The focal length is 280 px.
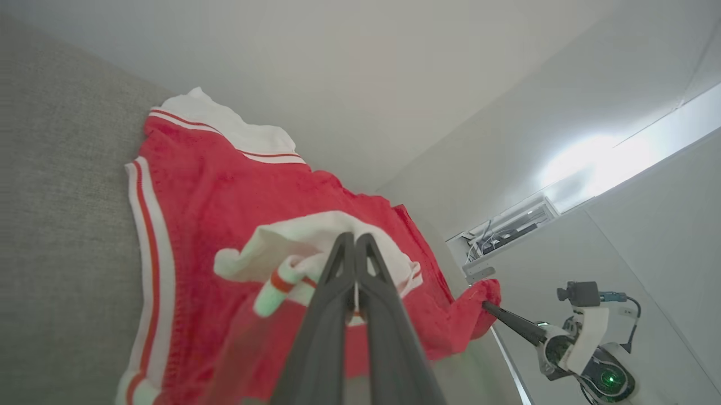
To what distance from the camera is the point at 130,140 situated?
0.203 metres

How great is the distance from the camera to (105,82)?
0.216 meters

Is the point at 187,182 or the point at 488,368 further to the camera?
the point at 488,368

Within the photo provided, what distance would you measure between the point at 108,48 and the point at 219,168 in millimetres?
244

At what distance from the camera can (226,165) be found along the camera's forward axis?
0.251m

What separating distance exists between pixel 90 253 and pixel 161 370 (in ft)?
0.244

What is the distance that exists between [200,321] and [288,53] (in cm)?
36.8

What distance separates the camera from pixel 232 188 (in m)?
0.245

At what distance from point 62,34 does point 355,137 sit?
441 millimetres

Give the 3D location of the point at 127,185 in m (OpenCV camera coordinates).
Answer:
(-0.157, -0.007, 0.180)

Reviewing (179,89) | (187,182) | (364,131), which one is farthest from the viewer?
(364,131)

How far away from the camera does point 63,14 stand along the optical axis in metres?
0.272

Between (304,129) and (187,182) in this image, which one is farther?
(304,129)

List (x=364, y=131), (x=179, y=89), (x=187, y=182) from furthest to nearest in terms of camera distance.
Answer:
(x=364, y=131)
(x=179, y=89)
(x=187, y=182)

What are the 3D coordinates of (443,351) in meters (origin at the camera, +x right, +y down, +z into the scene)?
(0.102, 0.193, 0.335)

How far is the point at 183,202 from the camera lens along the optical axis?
0.659 feet

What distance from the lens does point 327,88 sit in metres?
0.464

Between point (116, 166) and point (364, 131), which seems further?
point (364, 131)

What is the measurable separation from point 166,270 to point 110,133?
0.115 metres

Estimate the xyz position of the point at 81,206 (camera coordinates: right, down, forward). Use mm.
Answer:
(-163, 6, 154)

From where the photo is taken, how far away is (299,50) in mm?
399

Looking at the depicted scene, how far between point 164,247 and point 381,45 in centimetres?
40.9

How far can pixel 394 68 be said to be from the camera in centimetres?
47.6
